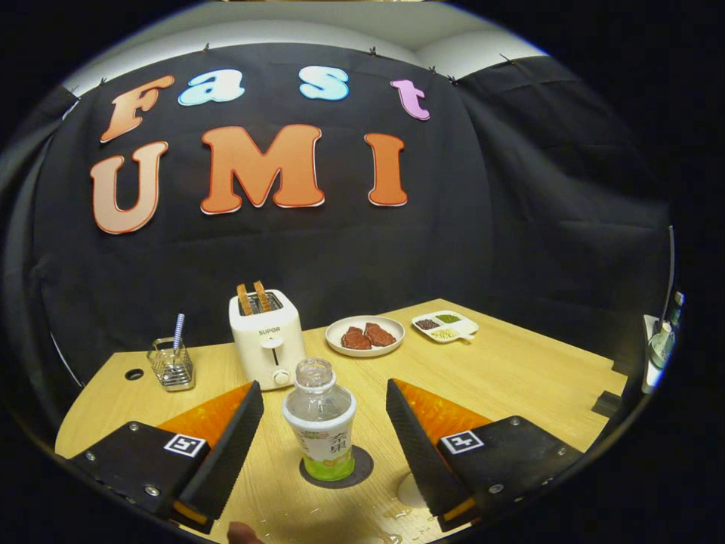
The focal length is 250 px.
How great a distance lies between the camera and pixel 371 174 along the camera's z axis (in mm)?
719

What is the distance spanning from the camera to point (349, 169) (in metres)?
0.681

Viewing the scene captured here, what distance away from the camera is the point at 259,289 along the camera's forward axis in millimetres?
416

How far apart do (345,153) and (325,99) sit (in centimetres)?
25.2

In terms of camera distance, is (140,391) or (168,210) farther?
(168,210)

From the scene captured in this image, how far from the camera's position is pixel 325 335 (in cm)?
51.7

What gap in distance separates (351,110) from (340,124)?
92mm

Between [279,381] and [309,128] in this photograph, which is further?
[309,128]

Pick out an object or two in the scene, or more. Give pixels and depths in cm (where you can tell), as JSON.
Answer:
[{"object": "bottle", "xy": [319, 423], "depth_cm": 12.4}, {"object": "coaster", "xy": [359, 470]}]

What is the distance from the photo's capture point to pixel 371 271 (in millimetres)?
760

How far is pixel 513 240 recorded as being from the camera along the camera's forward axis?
3.029ft

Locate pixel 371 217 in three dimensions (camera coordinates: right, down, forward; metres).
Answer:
(0.029, -0.187, 0.736)

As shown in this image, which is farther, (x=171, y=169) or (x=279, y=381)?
(x=171, y=169)

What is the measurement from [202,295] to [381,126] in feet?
2.712

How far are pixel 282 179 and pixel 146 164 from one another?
15.64 inches

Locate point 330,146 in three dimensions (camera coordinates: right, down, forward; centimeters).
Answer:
(-8.0, -42.6, 64.4)

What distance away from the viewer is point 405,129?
30.03 inches

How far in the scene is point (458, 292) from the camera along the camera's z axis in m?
0.977
